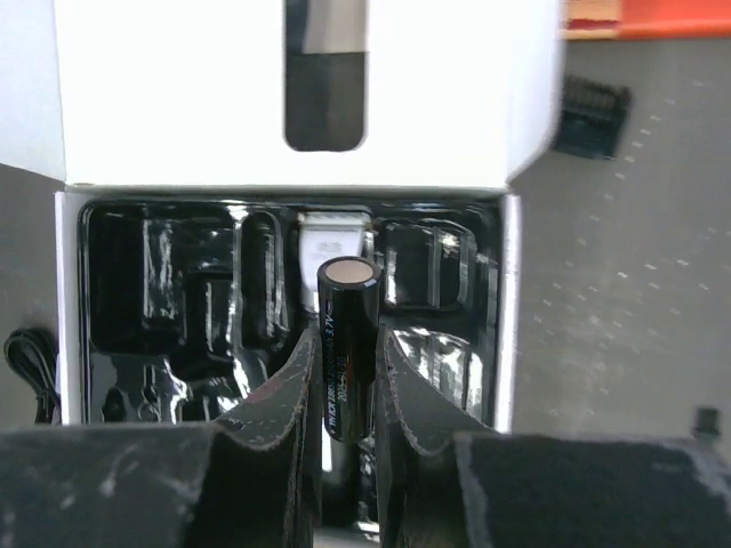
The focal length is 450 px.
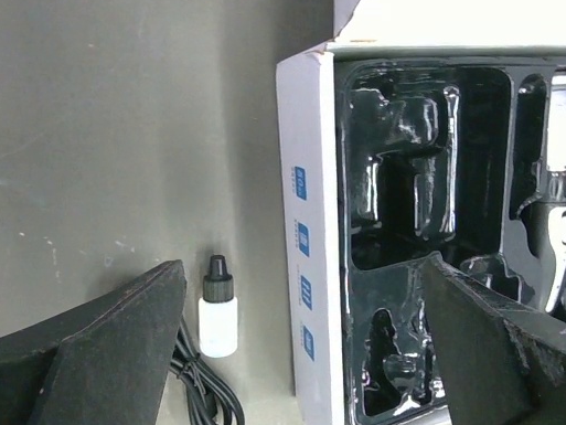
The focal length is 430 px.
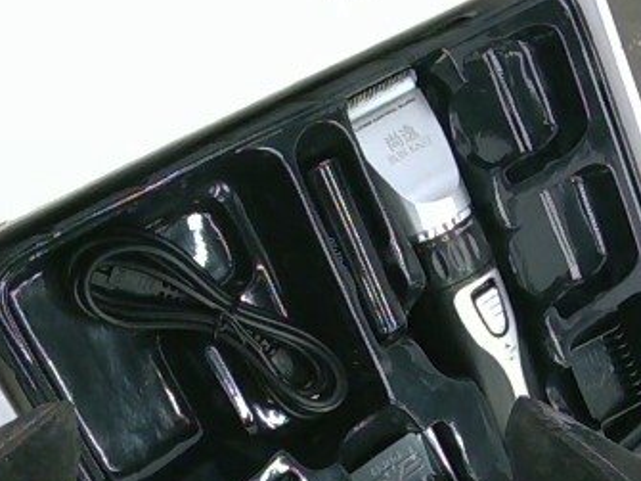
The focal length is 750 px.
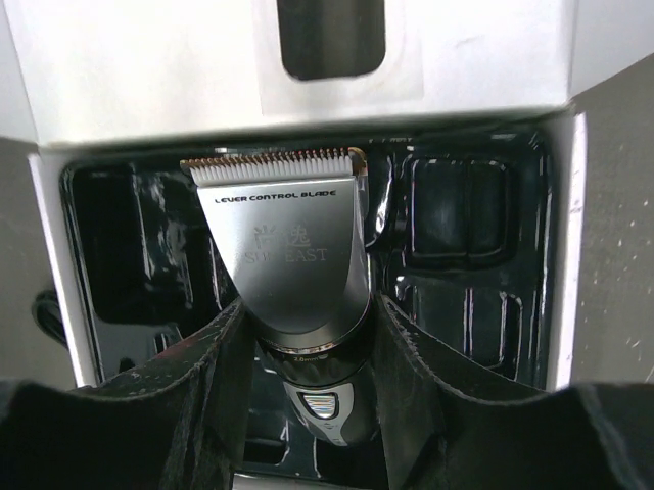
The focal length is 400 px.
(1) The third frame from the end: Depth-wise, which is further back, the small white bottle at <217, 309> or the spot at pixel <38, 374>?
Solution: the small white bottle at <217, 309>
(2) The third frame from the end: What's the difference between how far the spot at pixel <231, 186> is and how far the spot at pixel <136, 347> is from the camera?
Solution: 12.4 centimeters
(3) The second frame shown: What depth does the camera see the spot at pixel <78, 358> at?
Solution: 8.1 centimeters
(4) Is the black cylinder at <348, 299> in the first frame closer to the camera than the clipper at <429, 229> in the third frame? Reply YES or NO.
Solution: YES
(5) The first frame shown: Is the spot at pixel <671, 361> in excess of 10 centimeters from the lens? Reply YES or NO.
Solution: YES
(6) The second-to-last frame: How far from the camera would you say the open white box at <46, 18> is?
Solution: 20.1 centimeters
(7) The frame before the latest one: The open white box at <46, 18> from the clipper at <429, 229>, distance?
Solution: 14.8 centimeters
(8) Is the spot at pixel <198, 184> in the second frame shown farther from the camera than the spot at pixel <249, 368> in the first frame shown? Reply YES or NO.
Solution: NO
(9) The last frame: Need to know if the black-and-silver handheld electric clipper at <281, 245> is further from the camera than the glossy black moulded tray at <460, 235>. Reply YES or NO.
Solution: NO
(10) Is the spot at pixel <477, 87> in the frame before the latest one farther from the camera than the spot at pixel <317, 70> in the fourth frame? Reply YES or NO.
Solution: YES
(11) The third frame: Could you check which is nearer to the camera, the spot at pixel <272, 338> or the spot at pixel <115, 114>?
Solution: the spot at pixel <115, 114>
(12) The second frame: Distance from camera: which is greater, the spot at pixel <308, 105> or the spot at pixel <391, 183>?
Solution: the spot at pixel <391, 183>
